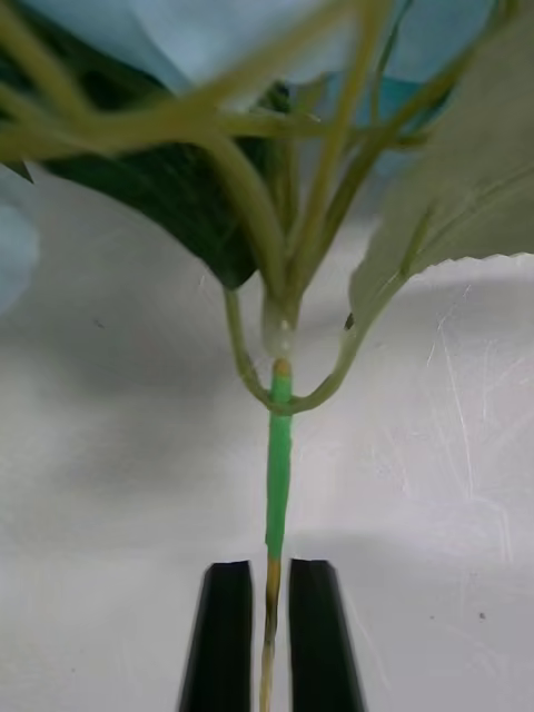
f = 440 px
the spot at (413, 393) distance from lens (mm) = 114
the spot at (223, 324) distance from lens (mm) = 113
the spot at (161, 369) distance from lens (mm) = 117
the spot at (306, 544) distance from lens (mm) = 124
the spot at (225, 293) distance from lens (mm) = 111
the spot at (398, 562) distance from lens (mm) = 123
